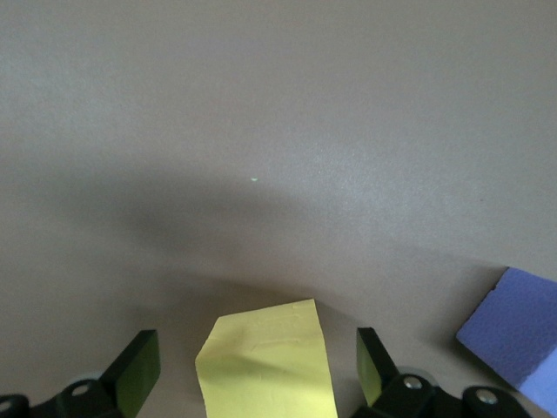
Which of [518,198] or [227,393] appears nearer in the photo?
[227,393]

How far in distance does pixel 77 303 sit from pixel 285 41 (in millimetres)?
212

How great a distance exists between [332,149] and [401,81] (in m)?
0.060

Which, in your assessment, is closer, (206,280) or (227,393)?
(227,393)

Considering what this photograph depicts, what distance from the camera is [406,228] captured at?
0.692 feet

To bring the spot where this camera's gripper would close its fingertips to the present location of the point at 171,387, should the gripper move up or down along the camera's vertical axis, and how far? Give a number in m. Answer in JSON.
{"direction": "down", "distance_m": 0.055}

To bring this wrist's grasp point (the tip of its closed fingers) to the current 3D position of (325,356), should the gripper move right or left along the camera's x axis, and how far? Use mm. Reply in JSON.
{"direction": "right", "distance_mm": 31}

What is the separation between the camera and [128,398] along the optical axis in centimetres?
11.9

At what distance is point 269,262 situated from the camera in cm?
21.2

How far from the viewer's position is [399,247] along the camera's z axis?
21.2 centimetres

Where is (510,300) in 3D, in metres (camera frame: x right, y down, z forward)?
(0.135, 0.053, 0.196)

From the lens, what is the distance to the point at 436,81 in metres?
0.207

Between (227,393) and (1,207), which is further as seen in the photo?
(1,207)

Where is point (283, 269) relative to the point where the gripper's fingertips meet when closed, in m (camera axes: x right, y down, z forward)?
(0.013, -0.023, 0.049)

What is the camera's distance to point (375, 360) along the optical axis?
0.395 ft

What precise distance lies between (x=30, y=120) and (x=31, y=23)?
0.059 m

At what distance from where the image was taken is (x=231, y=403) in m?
0.147

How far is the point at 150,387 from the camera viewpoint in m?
0.139

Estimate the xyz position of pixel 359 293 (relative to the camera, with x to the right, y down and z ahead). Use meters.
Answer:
(0.050, 0.052, 0.213)

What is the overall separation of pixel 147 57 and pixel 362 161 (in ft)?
0.488

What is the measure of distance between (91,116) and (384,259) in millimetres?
205

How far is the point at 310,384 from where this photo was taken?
0.145 m

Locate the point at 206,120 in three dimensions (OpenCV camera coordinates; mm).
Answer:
(-46, -56, 209)

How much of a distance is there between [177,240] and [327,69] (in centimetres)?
14.2

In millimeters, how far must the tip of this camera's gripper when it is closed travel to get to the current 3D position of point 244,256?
59
